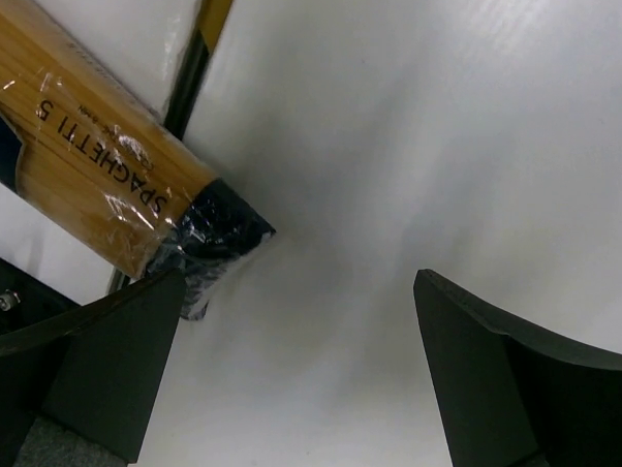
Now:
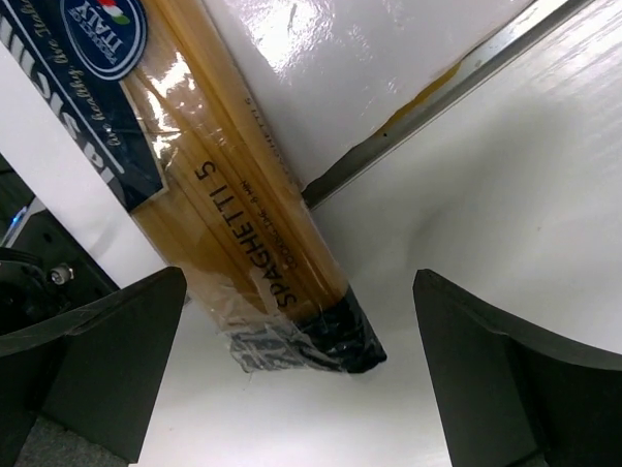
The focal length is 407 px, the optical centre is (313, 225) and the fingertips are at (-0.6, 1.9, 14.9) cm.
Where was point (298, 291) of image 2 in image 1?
[163, 191]
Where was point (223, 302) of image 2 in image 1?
[118, 238]
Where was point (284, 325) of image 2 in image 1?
[170, 233]
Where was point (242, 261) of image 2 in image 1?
[109, 183]
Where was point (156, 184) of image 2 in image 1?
[17, 145]
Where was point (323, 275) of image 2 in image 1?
[183, 169]
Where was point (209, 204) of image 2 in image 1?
[60, 140]
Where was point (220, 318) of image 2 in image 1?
[126, 260]
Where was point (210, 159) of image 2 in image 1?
[44, 98]
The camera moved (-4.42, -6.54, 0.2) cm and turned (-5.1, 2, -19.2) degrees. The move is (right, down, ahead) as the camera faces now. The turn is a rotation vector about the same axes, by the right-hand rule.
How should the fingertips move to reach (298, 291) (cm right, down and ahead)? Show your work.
In image 1: (163, 191)
Lens distortion: small
Corrected for the turn = (163, 191) rotated by (5.1, -2, 19.2) degrees = (171, 103)
Shift in y = 103 - 291 = -188 px
Pixels from centre = 103 - 225 = -122 px
Depth = (focal length * move down - pixels from centre * move ahead) / shift = (407 * (-6.54) - (-122) * 0.2) / (-188) = (-2661.78 - (-24.4)) / (-188) = -2637.38 / (-188) = 14.0 cm
Right of the camera = (x - centre x) * depth / focal length = (298 - 313) * 14.0 / 407 = -0.5 cm
Down from the camera = (y - centre y) * depth / focal length = (291 - 225) * 14.0 / 407 = 2.3 cm
From the fingertips = (right, down, depth) - fingertips = (-0.5, 2.3, 14.0) - (-0.6, 1.9, 14.9) = (0.1, 0.4, -0.9) cm
Is that point where the fingertips would close? yes
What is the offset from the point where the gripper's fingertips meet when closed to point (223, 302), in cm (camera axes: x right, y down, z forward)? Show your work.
In image 1: (118, 238)
Lens distortion: small
Corrected for the turn = (118, 238) rotated by (5.1, -2, 19.2) degrees = (112, 133)
Shift in y = 133 - 302 = -169 px
Pixels from centre = 133 - 225 = -92 px
Depth = (focal length * move down - pixels from centre * move ahead) / shift = (407 * (-6.54) - (-92) * 0.2) / (-169) = (-2661.78 - (-18.4)) / (-169) = -2643.38 / (-169) = 15.6 cm
Right of the camera = (x - centre x) * depth / focal length = (223 - 313) * 15.6 / 407 = -3.4 cm
Down from the camera = (y - centre y) * depth / focal length = (302 - 225) * 15.6 / 407 = 3.0 cm
From the fingertips = (right, down, depth) - fingertips = (-3.4, 3.0, 15.6) - (-0.6, 1.9, 14.9) = (-2.8, 1.1, 0.7) cm
Is that point where the fingertips would close? maybe
